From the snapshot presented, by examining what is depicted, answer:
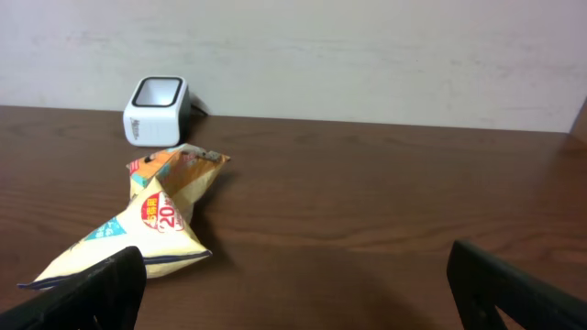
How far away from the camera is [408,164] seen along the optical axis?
0.469m

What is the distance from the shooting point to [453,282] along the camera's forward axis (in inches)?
3.65

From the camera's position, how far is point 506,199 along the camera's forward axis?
39.9 cm

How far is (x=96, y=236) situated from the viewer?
22.5cm

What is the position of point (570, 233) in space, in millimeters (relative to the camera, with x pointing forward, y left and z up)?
(347, -328, -82)

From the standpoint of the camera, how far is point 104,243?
222 mm

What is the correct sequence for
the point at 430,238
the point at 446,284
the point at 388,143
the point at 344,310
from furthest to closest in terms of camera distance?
the point at 388,143 → the point at 430,238 → the point at 446,284 → the point at 344,310

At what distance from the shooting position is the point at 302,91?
579mm

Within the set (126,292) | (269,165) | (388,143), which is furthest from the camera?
(388,143)

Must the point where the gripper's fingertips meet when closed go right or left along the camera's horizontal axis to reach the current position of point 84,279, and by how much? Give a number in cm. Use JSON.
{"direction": "left", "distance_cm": 5.0}

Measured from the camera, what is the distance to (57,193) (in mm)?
379

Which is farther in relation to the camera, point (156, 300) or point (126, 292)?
point (156, 300)

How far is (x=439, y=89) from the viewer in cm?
56.6

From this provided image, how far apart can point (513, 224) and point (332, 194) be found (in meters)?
0.220

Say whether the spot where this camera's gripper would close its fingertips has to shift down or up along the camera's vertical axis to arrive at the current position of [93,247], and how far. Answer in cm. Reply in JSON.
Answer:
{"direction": "down", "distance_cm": 2.9}

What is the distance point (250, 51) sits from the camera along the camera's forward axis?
0.547 meters

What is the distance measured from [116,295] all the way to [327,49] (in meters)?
0.534

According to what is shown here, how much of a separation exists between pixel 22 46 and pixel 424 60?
753 millimetres

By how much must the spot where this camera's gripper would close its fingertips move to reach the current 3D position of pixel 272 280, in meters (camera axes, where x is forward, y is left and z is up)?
(0.184, 0.017, -0.075)

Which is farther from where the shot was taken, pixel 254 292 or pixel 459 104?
pixel 459 104

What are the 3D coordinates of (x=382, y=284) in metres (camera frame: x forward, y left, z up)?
(0.279, -0.087, -0.114)

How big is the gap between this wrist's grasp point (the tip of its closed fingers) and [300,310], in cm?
18.4

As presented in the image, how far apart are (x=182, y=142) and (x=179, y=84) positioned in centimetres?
10.0

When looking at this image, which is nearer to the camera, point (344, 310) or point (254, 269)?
point (344, 310)

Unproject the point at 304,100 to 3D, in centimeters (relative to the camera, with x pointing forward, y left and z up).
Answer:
(58.9, -2.6, 12.5)

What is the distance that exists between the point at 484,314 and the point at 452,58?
0.566 meters

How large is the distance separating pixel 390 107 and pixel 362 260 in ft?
1.232
